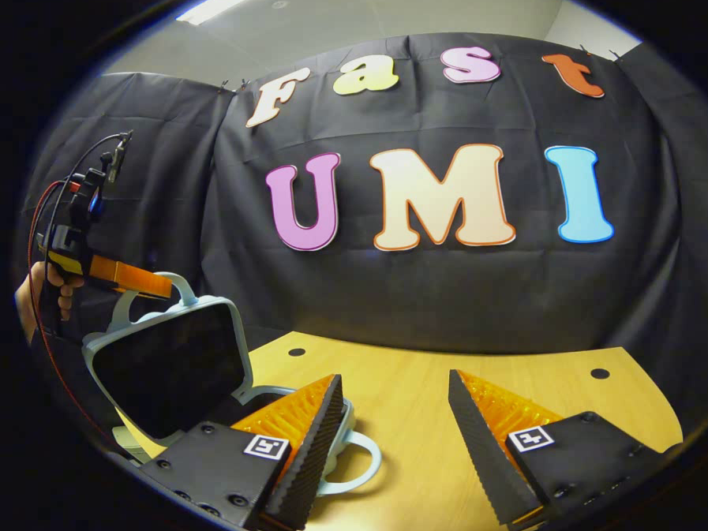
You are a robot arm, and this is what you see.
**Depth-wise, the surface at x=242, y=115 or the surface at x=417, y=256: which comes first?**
the surface at x=417, y=256

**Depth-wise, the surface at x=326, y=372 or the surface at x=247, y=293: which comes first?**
the surface at x=326, y=372

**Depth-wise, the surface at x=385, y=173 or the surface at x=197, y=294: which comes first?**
the surface at x=385, y=173

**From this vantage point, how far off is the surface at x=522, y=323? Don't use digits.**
fifty-four centimetres

